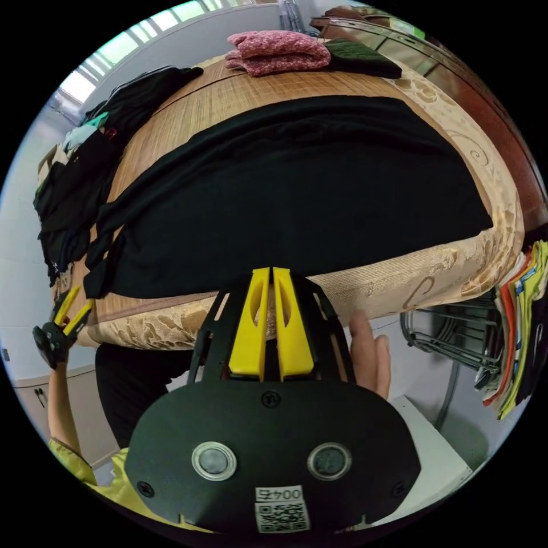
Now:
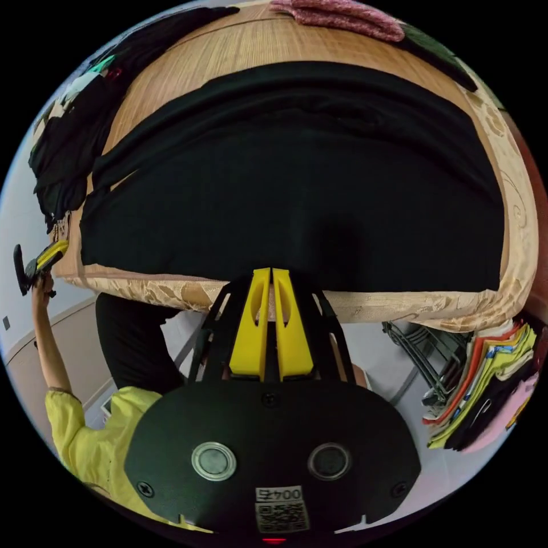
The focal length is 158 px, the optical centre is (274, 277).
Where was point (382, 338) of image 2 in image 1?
[411, 353]
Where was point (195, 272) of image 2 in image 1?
[193, 291]
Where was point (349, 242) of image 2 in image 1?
[333, 223]
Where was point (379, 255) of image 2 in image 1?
[366, 227]
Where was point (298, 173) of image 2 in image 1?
[274, 183]
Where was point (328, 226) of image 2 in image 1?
[310, 215]
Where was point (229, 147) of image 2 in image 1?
[215, 179]
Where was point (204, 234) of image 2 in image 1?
[200, 252]
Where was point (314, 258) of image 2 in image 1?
[306, 245]
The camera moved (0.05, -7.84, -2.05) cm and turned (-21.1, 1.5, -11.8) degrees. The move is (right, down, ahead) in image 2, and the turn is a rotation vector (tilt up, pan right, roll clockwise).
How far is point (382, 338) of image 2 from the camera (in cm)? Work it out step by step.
Same point in image 1: (411, 353)
Lens distortion: too large to triangulate
Depth by eye ≈ 93.5 cm
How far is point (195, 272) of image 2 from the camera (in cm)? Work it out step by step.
Same point in image 1: (193, 291)
Lens distortion: too large to triangulate
Depth by eye ≈ 23.1 cm
